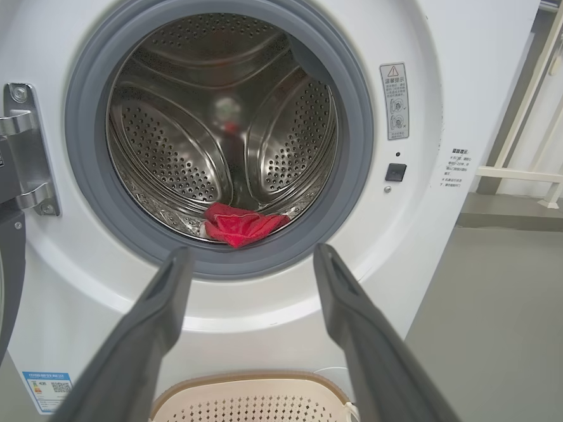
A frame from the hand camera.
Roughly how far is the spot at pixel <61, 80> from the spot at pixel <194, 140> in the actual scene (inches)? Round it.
15 in
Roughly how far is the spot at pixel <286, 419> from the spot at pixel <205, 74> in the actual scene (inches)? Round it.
24 in
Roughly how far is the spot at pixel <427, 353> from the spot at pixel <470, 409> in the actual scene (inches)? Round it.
5 in
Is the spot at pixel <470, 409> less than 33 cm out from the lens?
nope
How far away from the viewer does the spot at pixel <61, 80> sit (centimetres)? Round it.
27 cm
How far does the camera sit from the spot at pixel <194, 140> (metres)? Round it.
0.66 m
